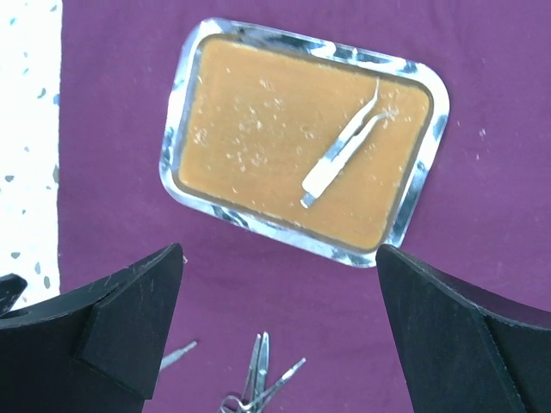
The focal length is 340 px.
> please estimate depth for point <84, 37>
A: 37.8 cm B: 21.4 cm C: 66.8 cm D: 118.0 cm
A
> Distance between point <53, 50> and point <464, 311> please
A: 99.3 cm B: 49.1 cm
B
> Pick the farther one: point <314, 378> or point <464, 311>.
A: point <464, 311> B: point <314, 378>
B
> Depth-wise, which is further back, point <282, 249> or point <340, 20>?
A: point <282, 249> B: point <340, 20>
A
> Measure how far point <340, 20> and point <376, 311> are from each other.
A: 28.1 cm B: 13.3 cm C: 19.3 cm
A
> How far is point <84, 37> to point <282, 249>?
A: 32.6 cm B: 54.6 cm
A
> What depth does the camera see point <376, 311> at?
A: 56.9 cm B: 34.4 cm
B
